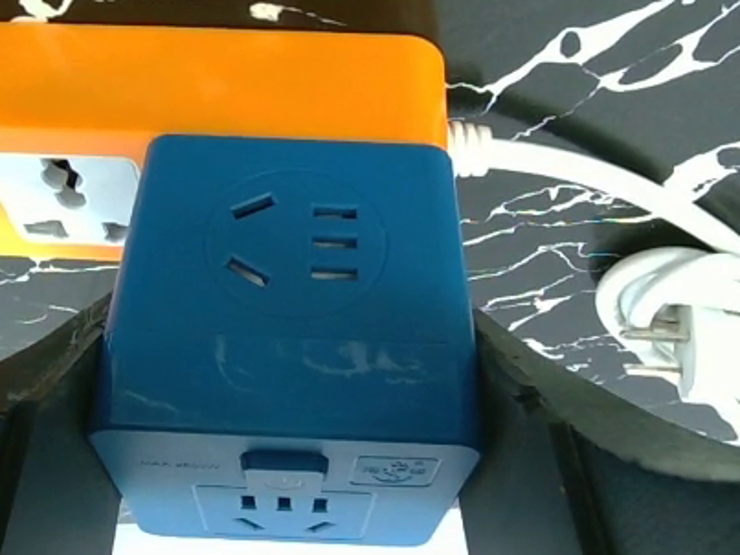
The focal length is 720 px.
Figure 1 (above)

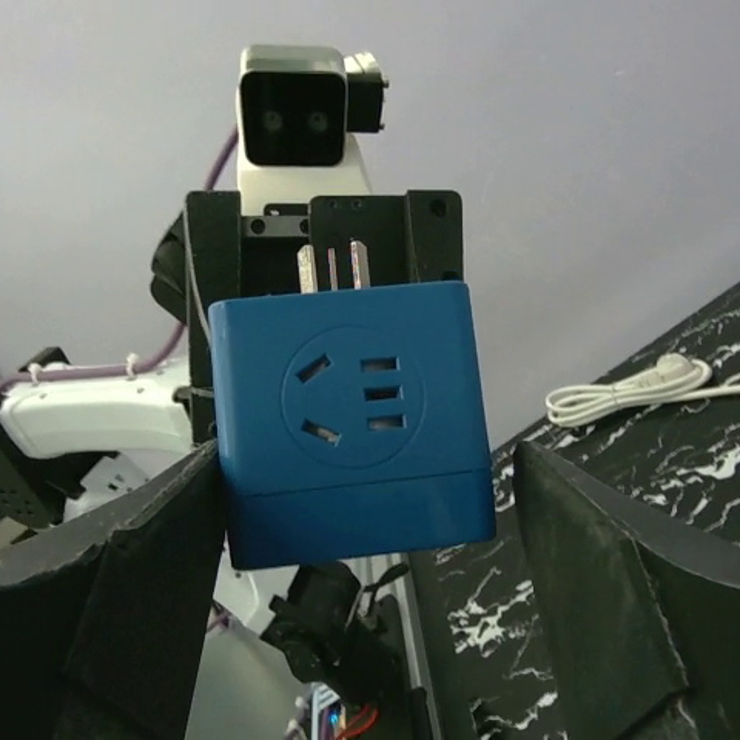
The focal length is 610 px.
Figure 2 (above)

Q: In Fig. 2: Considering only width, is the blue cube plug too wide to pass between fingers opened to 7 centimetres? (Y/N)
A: N
